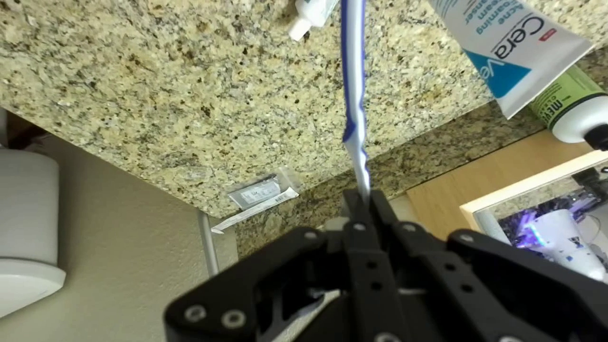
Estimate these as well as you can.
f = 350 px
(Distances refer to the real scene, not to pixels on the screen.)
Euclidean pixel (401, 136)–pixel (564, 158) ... 214 mm
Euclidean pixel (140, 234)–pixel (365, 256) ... 898 mm
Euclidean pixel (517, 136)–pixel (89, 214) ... 1072 mm
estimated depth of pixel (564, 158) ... 453 mm
